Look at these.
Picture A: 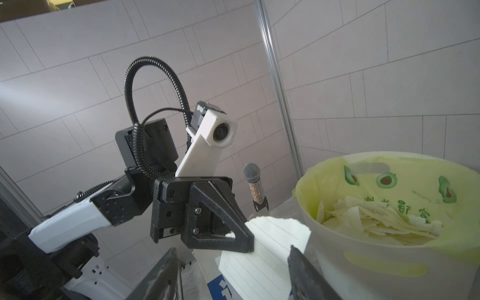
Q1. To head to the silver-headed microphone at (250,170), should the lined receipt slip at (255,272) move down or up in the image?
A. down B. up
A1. B

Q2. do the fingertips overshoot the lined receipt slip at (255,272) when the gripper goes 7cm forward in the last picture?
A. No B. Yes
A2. B

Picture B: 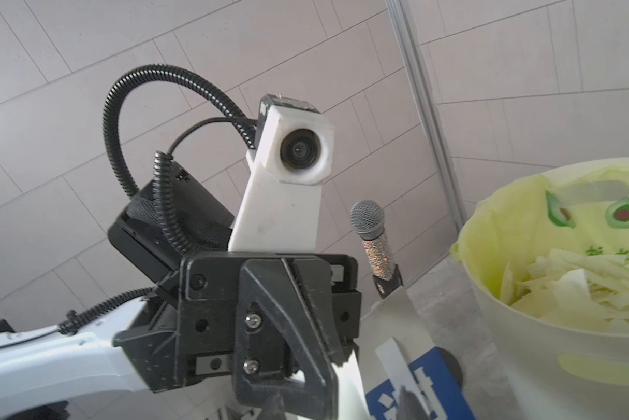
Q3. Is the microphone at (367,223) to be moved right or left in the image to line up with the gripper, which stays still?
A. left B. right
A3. A

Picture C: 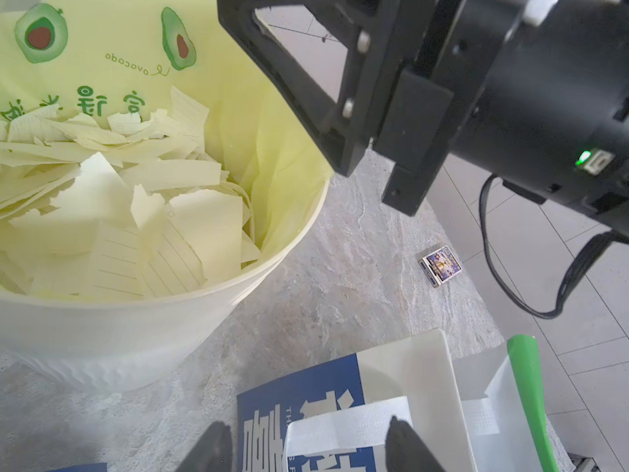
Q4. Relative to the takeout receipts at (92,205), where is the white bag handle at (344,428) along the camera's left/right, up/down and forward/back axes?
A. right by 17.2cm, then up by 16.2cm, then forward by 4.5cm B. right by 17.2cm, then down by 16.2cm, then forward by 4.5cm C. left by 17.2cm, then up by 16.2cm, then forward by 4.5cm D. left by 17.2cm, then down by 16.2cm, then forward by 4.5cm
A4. B

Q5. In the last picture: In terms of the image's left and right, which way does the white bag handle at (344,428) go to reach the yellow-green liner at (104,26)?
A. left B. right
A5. A

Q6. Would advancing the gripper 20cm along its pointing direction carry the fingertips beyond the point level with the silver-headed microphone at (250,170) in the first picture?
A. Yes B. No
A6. B

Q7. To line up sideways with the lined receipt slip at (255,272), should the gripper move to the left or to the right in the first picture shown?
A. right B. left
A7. A

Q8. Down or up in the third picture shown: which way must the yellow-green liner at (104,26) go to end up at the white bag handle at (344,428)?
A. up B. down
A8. B

